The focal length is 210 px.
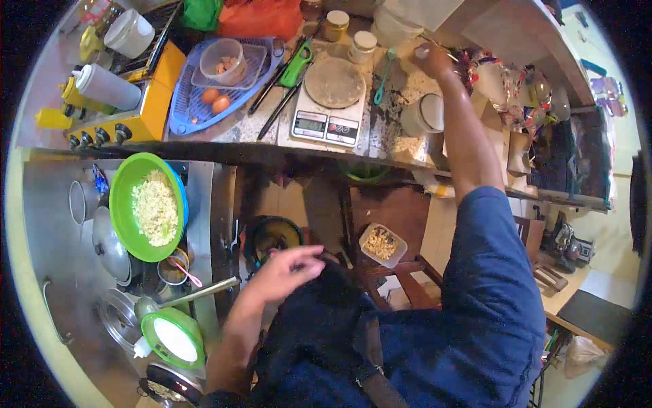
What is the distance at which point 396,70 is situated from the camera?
464mm

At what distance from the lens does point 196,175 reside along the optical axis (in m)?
0.441

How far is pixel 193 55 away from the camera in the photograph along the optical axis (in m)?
0.336

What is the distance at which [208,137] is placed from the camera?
0.430m

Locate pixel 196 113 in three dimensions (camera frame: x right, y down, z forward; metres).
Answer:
(-0.322, -0.221, 0.413)

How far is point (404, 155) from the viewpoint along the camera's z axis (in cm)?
49.3

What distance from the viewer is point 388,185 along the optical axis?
896 millimetres

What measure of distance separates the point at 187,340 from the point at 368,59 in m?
0.907

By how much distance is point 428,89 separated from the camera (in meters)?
0.484

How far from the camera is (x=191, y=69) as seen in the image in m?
0.352

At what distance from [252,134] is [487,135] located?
0.708 metres

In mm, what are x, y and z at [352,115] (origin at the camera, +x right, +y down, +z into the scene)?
(59, -197, 444)

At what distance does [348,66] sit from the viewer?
1.390ft

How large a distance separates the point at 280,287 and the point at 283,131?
33.1 centimetres

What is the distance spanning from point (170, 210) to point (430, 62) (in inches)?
26.40

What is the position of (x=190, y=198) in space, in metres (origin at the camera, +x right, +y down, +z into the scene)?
(-0.340, -0.010, 0.448)
